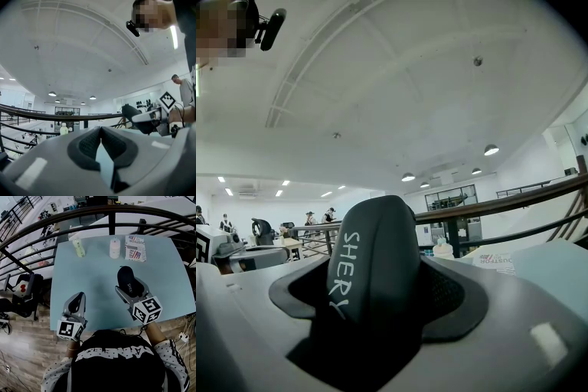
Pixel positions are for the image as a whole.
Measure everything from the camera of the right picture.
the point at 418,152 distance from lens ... 4.99 meters
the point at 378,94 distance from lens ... 2.10 meters
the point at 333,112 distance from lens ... 2.23 meters
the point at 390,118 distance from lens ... 2.97 meters
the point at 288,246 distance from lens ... 1.36 meters
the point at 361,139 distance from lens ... 3.53 meters
